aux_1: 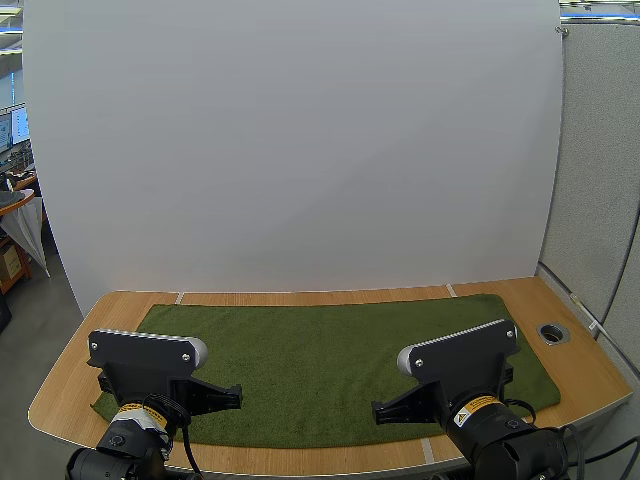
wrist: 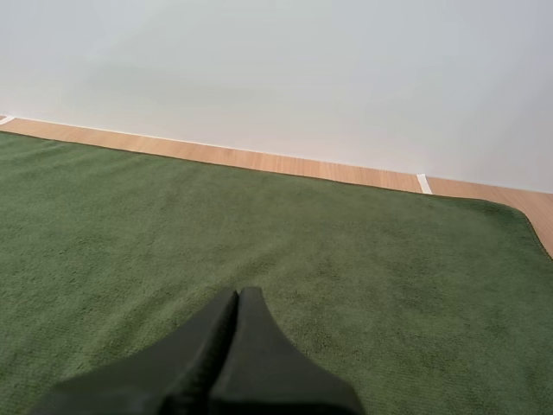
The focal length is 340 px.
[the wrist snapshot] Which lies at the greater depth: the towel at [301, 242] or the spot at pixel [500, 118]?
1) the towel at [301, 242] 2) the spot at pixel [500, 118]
2
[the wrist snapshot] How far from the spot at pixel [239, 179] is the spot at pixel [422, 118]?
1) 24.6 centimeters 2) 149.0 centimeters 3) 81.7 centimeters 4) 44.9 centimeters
1
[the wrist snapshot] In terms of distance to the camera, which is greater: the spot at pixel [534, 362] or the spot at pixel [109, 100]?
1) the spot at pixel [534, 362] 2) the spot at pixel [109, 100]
2
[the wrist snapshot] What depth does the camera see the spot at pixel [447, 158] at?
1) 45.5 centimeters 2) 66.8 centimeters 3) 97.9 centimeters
1
